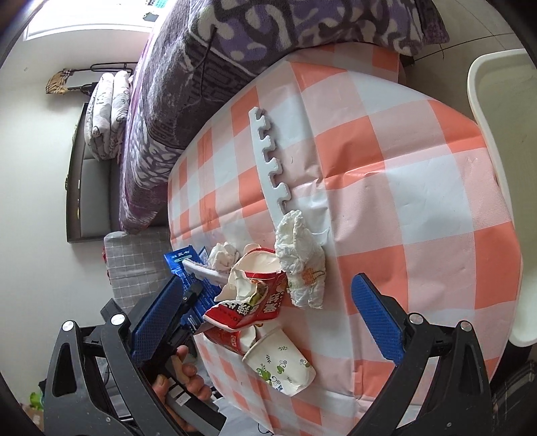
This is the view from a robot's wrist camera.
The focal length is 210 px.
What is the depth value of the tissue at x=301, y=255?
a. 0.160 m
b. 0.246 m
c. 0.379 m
a.
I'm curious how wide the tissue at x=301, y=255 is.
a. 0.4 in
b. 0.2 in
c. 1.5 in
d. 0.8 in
c.
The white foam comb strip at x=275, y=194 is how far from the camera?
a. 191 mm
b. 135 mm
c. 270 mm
a.
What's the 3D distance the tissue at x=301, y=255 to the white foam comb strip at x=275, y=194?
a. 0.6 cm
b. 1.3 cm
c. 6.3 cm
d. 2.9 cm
c.
